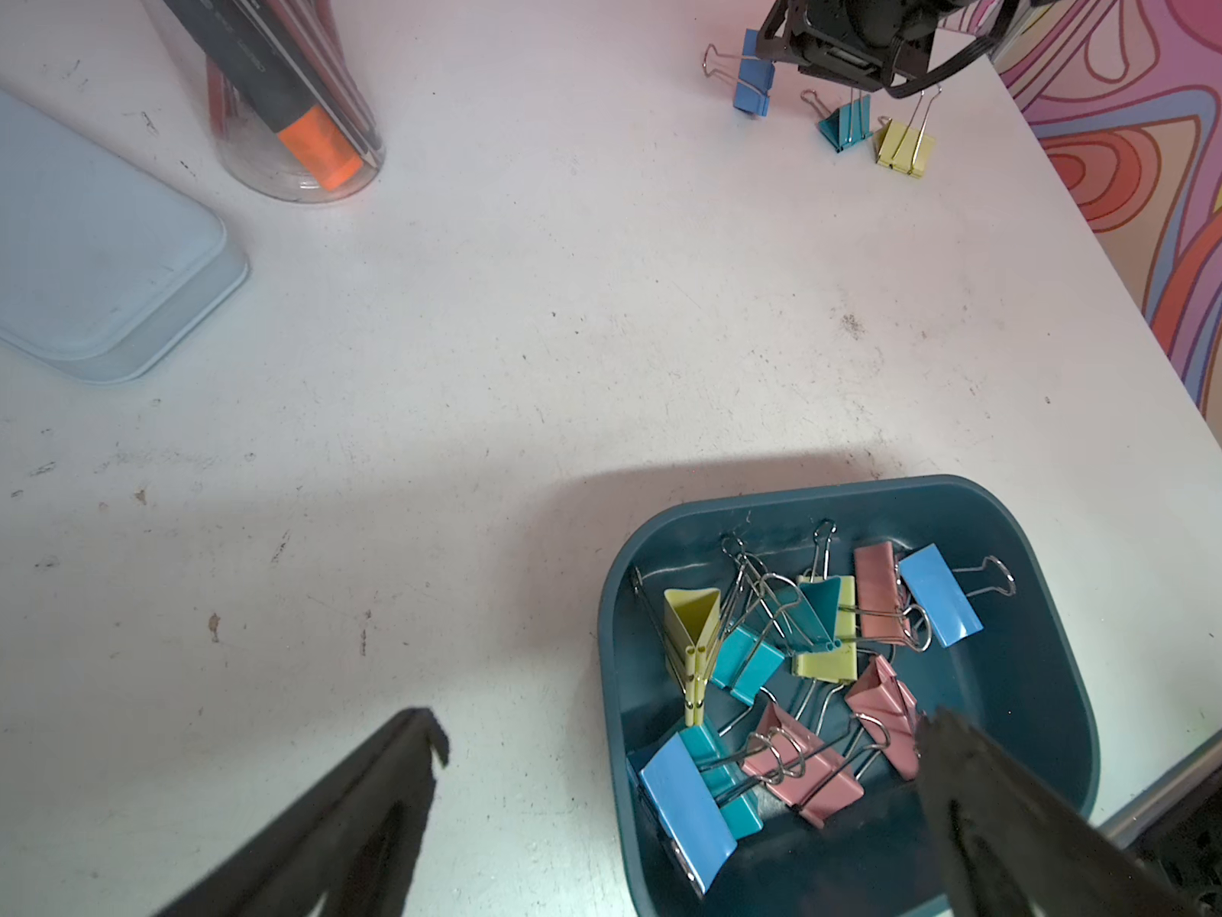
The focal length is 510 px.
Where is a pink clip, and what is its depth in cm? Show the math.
Position in the image: (816, 804)
Edge pixels: (778, 797), (823, 740)
Size in the image = sqrt((823 - 778)^2 + (797 - 740)^2) = 73 px
Physical size: about 3.6 cm
Distance = focal length * physical size / size in the image = 510 * 3.6 / 73 = 25.2 cm
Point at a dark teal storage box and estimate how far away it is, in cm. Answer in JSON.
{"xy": [856, 867], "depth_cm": 23.0}
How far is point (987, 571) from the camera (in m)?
0.304
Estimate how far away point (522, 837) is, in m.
0.220
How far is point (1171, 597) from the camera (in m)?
0.402
